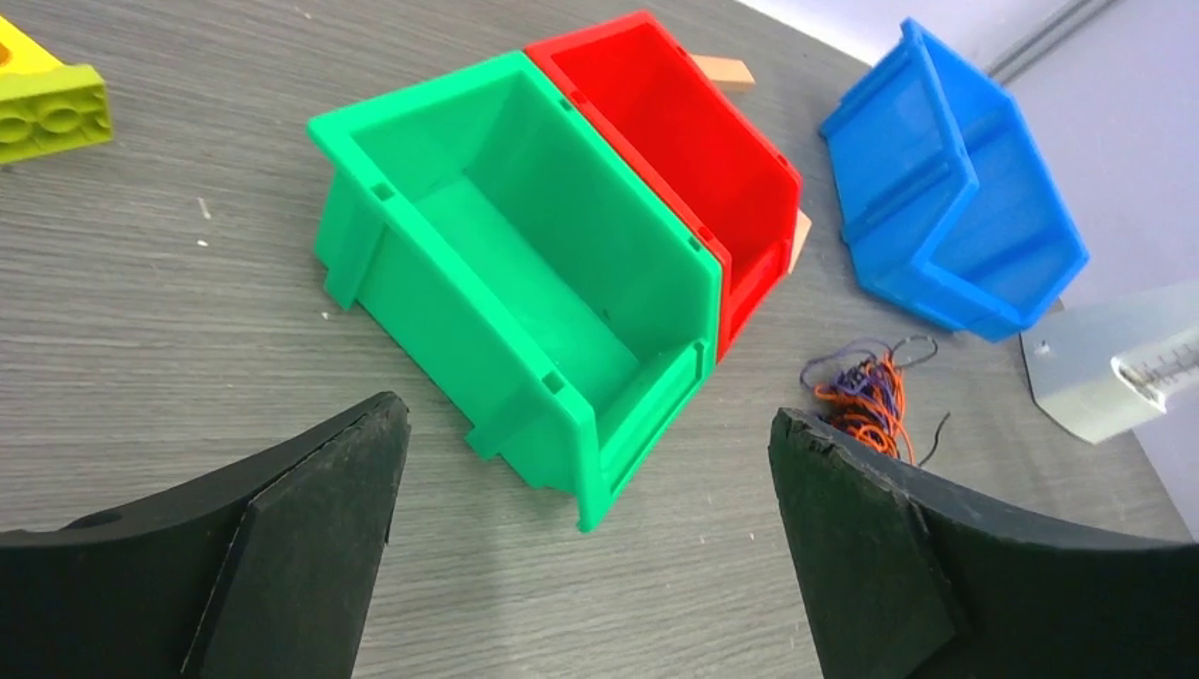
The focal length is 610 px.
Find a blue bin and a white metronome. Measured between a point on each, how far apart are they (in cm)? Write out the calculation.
Blue bin: pixel (938, 227), depth ≈ 43.5 cm
White metronome: pixel (1113, 350), depth ≈ 53.5 cm
Difference in the image plane ≈ 23.1 cm
Depth difference = 53.5 - 43.5 = 10.0 cm
Distance = √(difference in the image plane² + depth difference²) = √(23.1² + 10.0²) = 25.2 cm
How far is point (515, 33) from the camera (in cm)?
42.0
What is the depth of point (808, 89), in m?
0.625
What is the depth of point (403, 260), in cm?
23.0
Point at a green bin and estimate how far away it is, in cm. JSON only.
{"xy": [513, 255], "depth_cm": 32.9}
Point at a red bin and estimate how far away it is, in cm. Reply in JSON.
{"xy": [717, 173], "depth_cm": 38.9}
